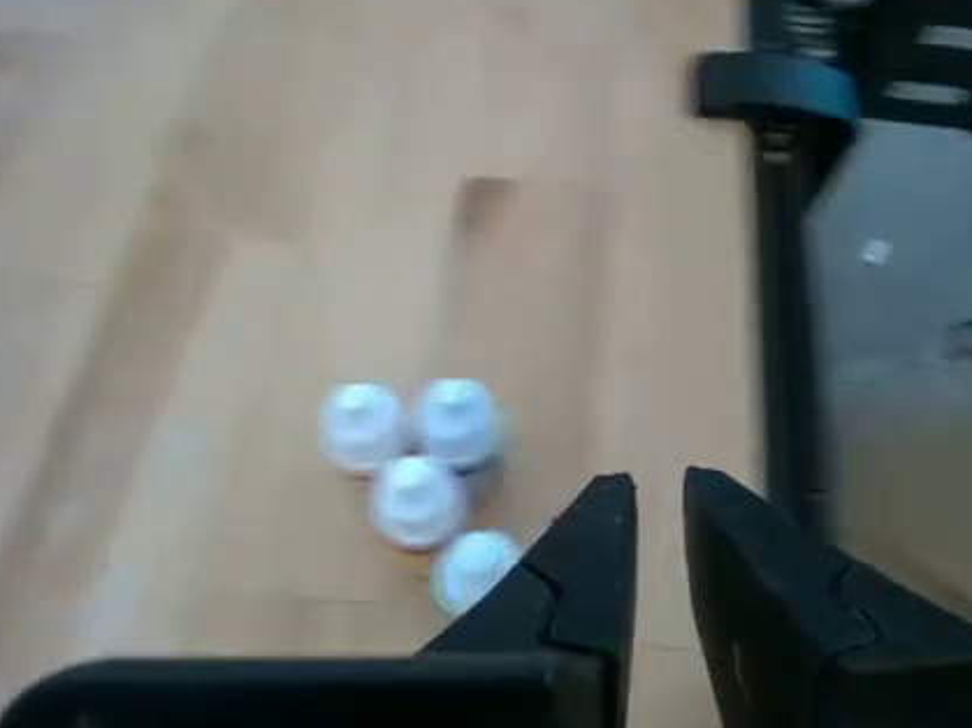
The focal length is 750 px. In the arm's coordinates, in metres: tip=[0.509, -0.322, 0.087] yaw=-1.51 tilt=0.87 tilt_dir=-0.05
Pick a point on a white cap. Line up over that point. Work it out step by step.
White cap: at (476, 559)
Spot straight below the gripper: (584, 603)
Error right in the picture ≈ -0.025 m
Error up in the picture ≈ -0.001 m
Picture right, in the arm's axes = (cos(yaw), sin(yaw)) = (cos(-1.51), sin(-1.51)) = (0.061, -0.998)
Picture up, in the arm's axes = (-sin(yaw), cos(yaw)) = (0.998, 0.061)
Move = error right × picture right + error up × picture up = -0.025 × (0.061, -0.998) + (-0.001) × (0.998, 0.061) = (-0.003, 0.025) m
Goal = tip + move = (0.509, -0.322) + (-0.003, 0.025) = (0.506, -0.297) m
Length of the move = √((-0.003)² + 0.025²) = 0.025 m
Already lined up (within 0.02 m)? 0.025 ≥ 0.02, so no
